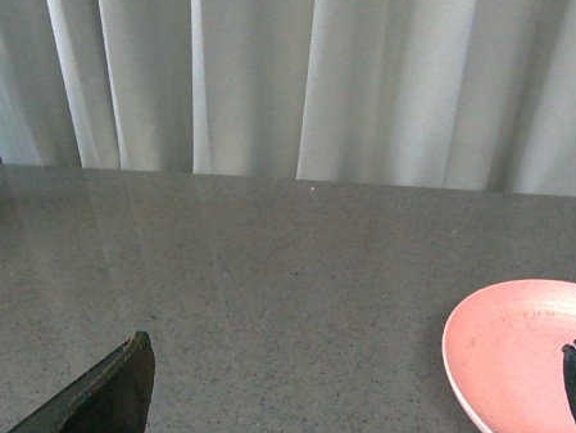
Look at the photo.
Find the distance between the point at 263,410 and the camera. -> 15.0 in
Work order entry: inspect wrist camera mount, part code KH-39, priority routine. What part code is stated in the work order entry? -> The part code stated in the entry is KH-39.
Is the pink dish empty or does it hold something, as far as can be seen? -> The visible part of the pink dish appears to be empty.
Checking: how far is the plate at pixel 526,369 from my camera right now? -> 16.0 in
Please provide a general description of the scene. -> The photo shows a dark grey, speckled surface with a pale grey curtain hanging behind it. A round pink plate is partly visible at the right edge. Dark gripper parts intrude at the lower left and the right edge of the view.
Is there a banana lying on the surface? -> No, there is no banana visible on the surface.
